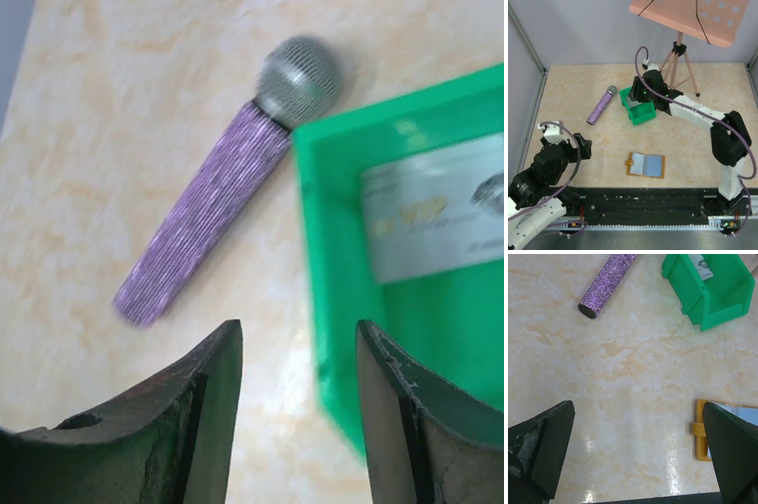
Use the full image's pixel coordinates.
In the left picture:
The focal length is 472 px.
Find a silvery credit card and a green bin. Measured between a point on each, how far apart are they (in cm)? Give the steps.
Silvery credit card: at (447, 221), depth ≈ 25.7 cm
Green bin: at (492, 327), depth ≈ 26.0 cm
Offset in the image plane ≈ 6.5 cm
Depth offset = 26.0 − 25.7 = 0.3 cm
Total distance = √(offset in the image plane² + depth offset²) = √(6.5² + 0.3²) = 6.5 cm
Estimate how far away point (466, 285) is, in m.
0.269
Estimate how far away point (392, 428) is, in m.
0.086
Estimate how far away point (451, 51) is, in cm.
29.0
